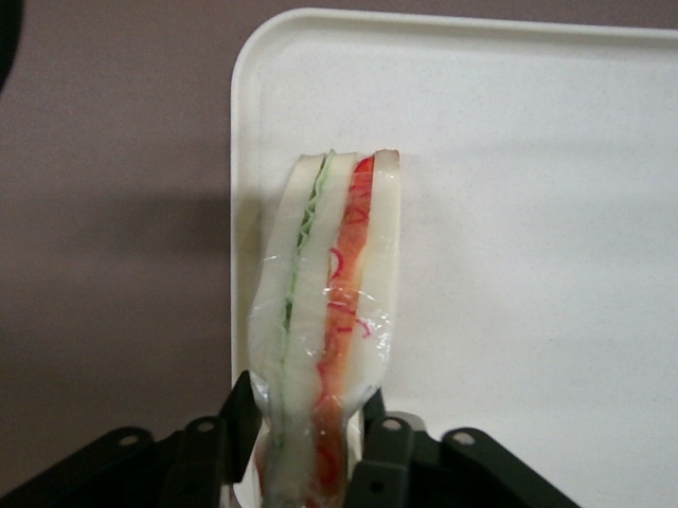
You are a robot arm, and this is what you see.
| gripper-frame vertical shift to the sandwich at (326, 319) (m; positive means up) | 0.039 |
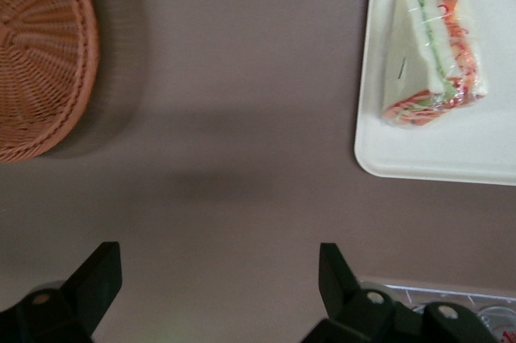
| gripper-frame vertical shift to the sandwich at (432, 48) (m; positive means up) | 0.105 |
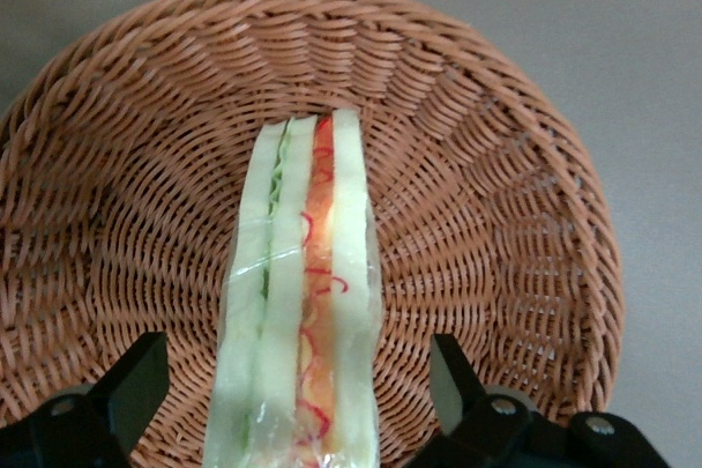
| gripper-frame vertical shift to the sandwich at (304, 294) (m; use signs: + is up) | 0.022 |
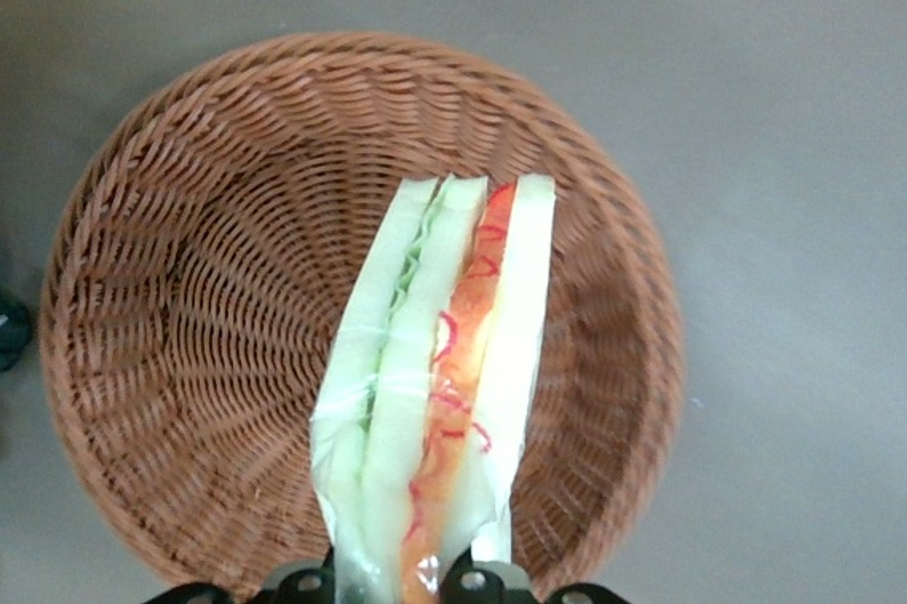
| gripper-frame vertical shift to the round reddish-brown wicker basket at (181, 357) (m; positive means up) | 0.012 |
